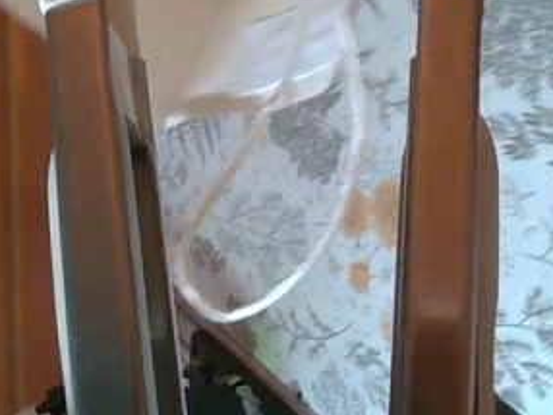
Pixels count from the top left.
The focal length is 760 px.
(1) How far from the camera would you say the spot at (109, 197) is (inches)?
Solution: 3.0
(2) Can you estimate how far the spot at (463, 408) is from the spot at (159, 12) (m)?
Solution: 0.299
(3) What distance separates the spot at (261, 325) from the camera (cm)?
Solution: 57.4
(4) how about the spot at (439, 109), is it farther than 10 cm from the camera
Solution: No.
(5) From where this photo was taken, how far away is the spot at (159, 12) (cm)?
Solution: 34.2
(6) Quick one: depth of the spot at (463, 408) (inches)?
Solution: 2.9
